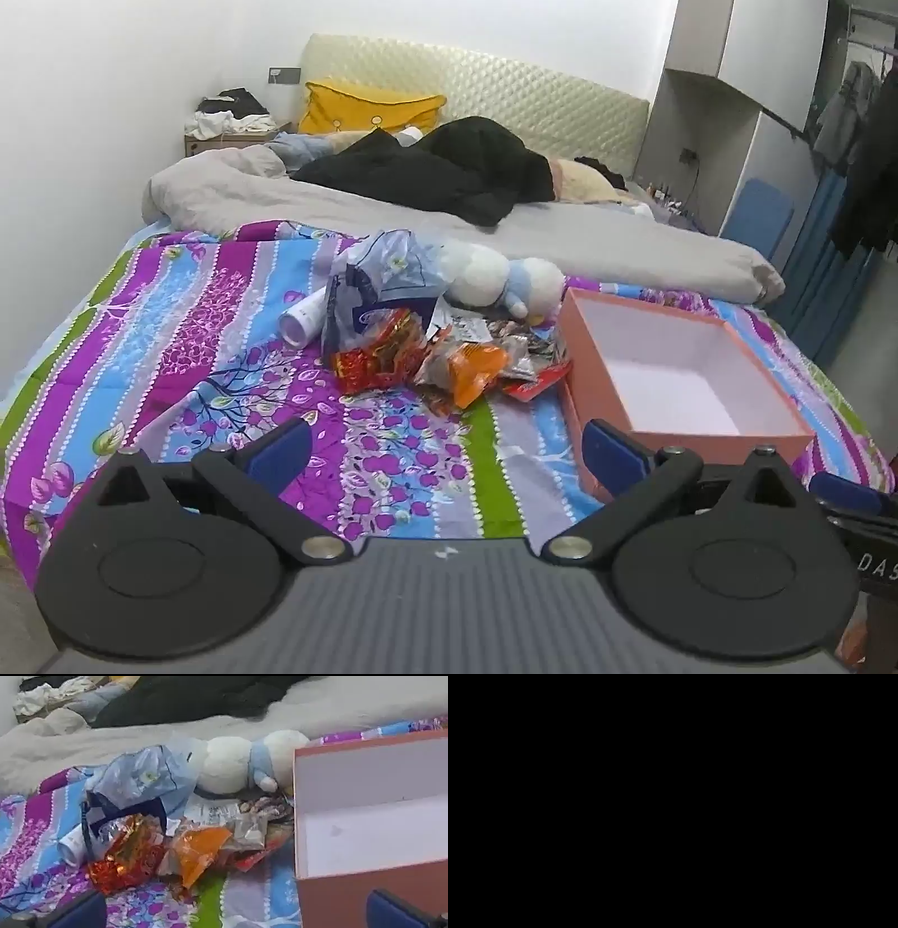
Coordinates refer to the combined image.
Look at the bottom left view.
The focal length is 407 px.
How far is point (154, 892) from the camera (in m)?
0.566
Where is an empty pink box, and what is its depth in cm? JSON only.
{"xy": [438, 885], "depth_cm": 33.8}
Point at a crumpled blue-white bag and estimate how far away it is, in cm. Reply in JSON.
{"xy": [137, 775], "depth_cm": 72.8}
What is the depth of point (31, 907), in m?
0.555
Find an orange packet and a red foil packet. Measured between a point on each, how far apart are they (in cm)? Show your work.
Orange packet: at (200, 853), depth ≈ 54.0 cm
Red foil packet: at (124, 860), depth ≈ 56.4 cm
Difference across the image ≈ 11.4 cm
Depth difference = 56.4 - 54.0 = 2.4 cm
Straight-line distance = √(difference across the image² + depth difference²) = √(11.4² + 2.4²) = 11.6 cm
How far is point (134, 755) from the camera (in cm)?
73.7
